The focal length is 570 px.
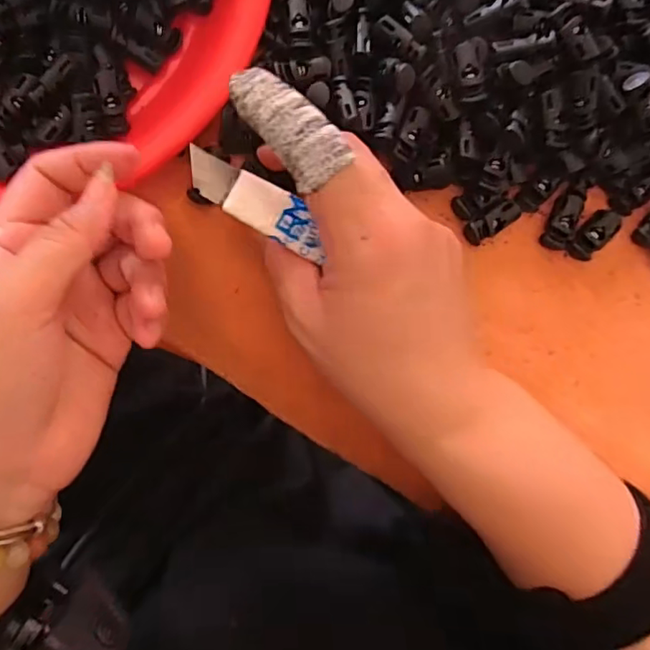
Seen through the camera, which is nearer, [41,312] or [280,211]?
[41,312]

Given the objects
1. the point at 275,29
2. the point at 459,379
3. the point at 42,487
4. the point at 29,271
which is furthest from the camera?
the point at 275,29

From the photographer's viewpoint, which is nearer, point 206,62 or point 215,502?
point 206,62

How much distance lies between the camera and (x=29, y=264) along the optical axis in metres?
0.17

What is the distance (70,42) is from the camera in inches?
9.02

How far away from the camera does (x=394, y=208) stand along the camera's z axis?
0.21 metres

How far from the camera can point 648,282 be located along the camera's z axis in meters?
0.31

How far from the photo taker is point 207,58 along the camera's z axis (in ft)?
0.82

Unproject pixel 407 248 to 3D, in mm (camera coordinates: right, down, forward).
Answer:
(29, -29, 211)

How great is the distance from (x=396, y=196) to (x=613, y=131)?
136 mm

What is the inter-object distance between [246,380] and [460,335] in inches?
4.63

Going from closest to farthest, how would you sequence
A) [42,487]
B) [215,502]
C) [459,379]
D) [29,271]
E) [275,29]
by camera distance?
1. [29,271]
2. [42,487]
3. [459,379]
4. [275,29]
5. [215,502]

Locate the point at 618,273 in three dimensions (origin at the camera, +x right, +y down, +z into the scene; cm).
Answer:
(14.5, -2.8, 30.9)

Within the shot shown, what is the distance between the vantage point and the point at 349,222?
0.20 meters

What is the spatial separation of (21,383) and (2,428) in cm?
1.6

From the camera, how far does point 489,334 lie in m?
0.29

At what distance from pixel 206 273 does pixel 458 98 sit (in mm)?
143

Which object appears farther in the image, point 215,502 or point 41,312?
point 215,502

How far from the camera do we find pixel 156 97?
250 mm

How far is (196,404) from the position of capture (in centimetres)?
35.4

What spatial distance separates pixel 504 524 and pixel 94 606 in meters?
0.16

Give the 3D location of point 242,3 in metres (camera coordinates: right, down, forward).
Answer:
(-0.038, -0.151, 0.246)

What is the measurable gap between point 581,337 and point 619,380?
0.094ft
